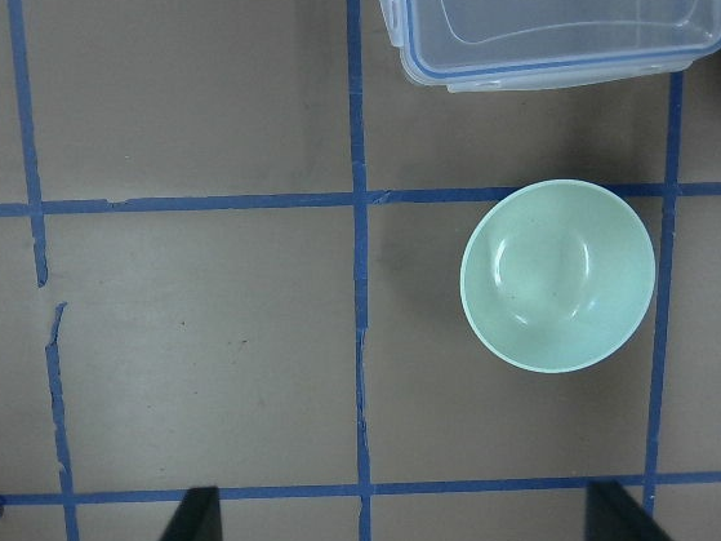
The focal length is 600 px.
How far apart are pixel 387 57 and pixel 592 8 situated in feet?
0.459

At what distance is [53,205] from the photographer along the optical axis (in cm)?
45.2

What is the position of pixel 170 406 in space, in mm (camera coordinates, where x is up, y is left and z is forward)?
(-109, 153, 479)

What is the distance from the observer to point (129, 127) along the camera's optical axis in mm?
444

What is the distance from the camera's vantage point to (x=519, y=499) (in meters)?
0.500

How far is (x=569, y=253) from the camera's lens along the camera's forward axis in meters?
0.460

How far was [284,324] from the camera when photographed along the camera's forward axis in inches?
18.53

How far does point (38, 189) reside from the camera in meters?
0.451

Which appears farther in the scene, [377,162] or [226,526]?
[226,526]

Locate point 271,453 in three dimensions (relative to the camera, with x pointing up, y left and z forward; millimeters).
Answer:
(-150, 73, 488)

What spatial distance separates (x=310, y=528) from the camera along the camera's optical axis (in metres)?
0.499

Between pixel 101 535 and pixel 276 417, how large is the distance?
0.595 ft

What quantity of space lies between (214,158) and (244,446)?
0.231m

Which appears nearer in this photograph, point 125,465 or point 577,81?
point 577,81

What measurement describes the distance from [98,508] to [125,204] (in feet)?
0.830

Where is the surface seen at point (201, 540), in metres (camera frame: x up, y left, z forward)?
(-0.058, 0.034, 0.127)

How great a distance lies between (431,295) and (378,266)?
0.155ft

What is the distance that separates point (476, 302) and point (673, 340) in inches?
6.86

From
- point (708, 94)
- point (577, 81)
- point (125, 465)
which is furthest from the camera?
point (125, 465)

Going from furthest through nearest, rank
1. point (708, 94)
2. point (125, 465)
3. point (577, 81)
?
point (125, 465)
point (708, 94)
point (577, 81)

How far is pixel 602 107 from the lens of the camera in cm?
45.0

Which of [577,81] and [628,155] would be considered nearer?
[577,81]

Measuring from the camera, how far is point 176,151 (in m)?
0.448
